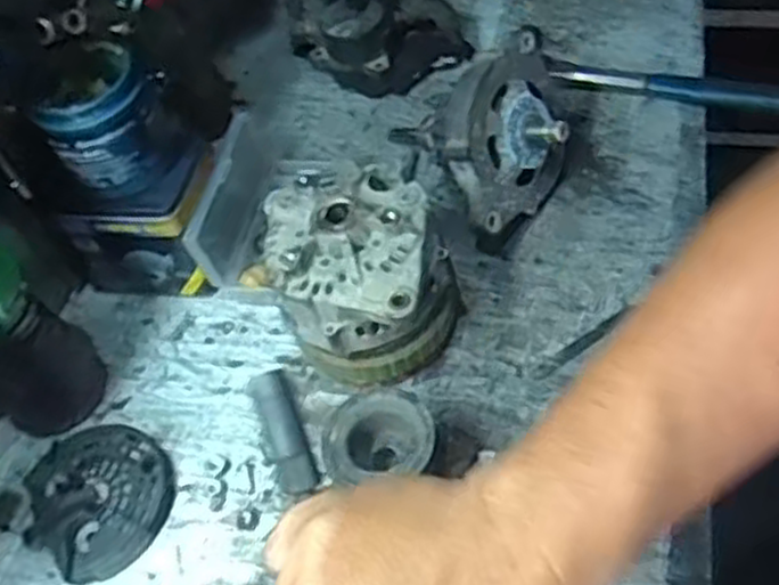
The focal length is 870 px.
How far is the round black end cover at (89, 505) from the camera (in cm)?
66.5
